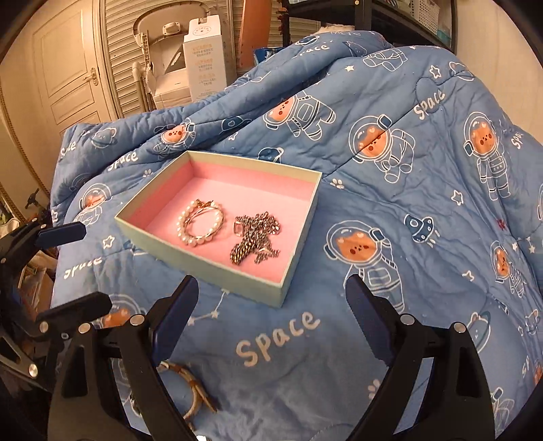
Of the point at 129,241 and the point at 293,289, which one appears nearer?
the point at 293,289

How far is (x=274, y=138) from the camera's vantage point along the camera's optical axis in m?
0.315

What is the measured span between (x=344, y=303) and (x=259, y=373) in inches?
3.84

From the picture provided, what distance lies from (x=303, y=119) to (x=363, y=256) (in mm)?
205

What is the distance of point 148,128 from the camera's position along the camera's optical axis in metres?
0.319

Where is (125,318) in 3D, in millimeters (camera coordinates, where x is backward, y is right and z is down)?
(-153, -145, 99)

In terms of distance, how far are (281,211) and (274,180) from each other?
1.67 inches

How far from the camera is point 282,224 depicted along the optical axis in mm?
243

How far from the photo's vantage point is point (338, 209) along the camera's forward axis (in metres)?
0.256

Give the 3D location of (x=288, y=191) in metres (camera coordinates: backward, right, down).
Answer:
(-0.269, 0.023, -0.036)

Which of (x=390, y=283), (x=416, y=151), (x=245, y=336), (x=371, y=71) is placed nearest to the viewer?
(x=245, y=336)

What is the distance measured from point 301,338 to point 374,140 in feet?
0.884

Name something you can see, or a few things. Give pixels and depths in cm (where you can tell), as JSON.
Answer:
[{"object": "box", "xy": [217, 271], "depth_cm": 15.9}, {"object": "door", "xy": [64, 74]}]

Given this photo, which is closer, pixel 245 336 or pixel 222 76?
pixel 245 336

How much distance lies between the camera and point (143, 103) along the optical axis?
970 millimetres

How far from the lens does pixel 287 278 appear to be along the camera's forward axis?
155 millimetres

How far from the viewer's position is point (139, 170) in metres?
0.315

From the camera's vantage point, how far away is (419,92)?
0.659ft
